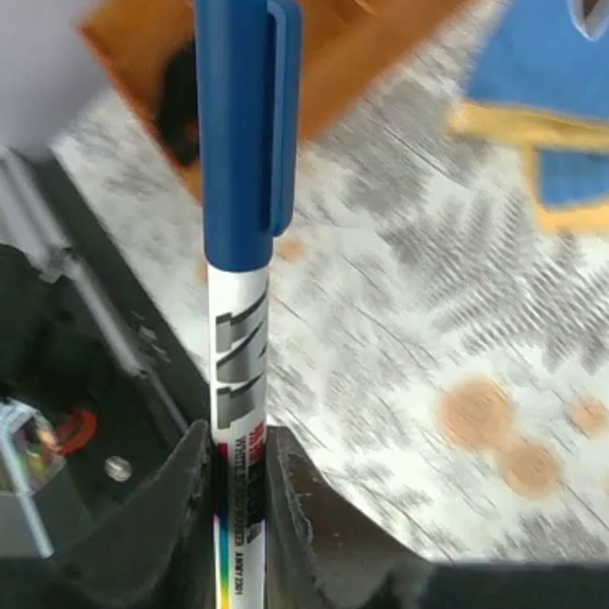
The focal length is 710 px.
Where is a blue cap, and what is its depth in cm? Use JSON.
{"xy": [247, 13], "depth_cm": 8.9}
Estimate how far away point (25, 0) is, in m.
0.623
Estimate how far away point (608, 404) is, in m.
0.358
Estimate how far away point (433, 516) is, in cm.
37.8
